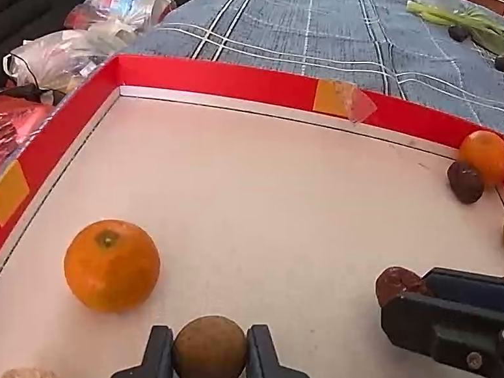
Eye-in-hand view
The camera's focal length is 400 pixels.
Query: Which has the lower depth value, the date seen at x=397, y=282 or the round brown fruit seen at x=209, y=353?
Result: The round brown fruit
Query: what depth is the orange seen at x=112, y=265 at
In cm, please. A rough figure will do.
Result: 12 centimeters
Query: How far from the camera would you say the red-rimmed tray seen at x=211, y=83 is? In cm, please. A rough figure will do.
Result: 23 centimeters
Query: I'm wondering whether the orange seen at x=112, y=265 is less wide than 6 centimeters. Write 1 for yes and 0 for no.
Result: 1
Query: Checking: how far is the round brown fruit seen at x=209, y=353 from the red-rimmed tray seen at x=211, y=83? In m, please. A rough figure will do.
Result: 0.17 meters
